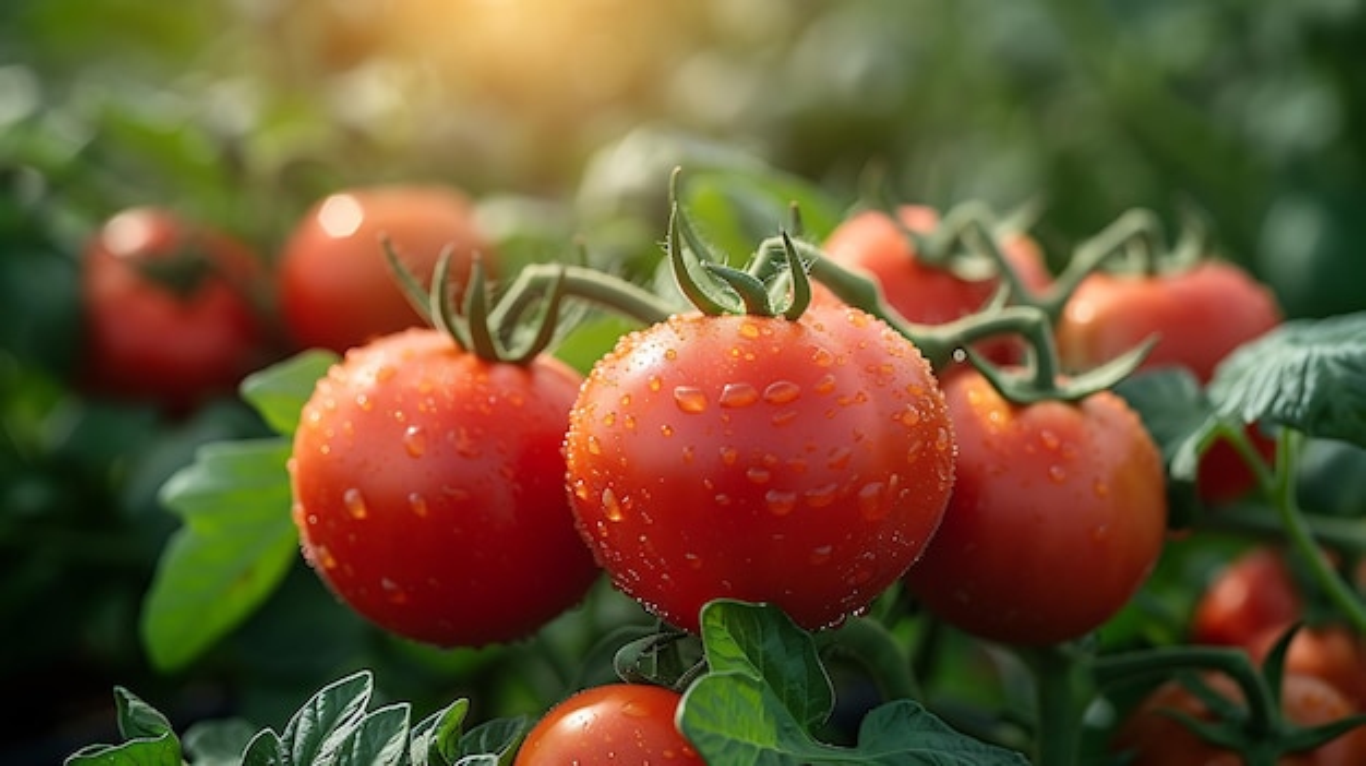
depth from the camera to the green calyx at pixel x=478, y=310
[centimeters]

Approximately 51 cm

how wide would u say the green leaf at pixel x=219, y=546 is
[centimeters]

Approximately 3 cm

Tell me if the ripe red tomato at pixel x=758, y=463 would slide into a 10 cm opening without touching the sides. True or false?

True

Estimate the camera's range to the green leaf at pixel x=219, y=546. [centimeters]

Approximately 61 cm

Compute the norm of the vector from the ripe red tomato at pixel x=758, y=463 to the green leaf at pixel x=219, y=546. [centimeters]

Approximately 19 cm

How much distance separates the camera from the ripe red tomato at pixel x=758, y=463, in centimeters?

Approximately 47 cm

